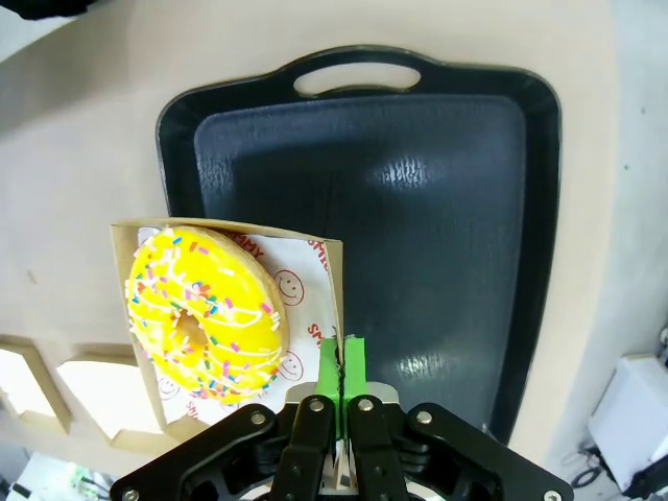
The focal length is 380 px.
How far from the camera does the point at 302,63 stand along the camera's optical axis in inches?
8.38

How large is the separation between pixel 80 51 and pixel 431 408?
35.8 cm

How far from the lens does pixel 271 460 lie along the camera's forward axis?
3.81 inches

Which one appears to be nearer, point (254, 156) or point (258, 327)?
point (258, 327)

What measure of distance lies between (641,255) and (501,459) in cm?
167.2

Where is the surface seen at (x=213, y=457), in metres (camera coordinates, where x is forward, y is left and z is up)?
(0.083, 0.030, -0.050)

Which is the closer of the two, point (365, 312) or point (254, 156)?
point (254, 156)

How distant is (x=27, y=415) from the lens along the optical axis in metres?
0.427

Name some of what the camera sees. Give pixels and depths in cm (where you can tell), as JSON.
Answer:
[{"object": "paper box", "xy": [231, 225]}, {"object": "yellow donut", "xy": [204, 314], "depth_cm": 14.7}]

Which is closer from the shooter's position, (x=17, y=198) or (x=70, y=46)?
(x=70, y=46)

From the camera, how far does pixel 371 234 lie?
28.7 centimetres

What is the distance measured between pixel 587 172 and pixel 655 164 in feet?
4.381

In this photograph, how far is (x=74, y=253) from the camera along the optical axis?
0.309 meters

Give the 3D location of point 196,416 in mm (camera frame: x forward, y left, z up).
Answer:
(191, 78, -89)

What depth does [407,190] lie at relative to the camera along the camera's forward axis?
0.272m

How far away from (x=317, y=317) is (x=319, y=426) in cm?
6.6

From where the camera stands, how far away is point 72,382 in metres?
0.337

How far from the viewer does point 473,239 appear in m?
0.285
